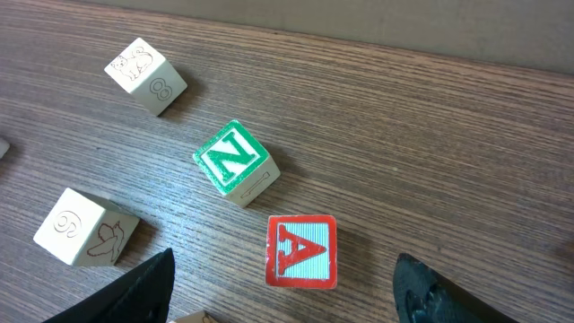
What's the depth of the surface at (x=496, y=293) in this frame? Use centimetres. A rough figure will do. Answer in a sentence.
From the viewpoint of this photo, the surface at (x=496, y=293) is 13 cm away.
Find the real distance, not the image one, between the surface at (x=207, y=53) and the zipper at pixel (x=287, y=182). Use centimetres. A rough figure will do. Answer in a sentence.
I can't find the zipper in this picture.
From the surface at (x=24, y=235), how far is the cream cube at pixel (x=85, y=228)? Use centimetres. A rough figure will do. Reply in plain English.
Straight-line distance, the surface at (x=24, y=235) to the cream cube at pixel (x=85, y=228): 8 cm.
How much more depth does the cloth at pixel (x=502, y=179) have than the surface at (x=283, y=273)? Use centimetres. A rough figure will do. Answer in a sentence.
I don't see any cloth in this image.
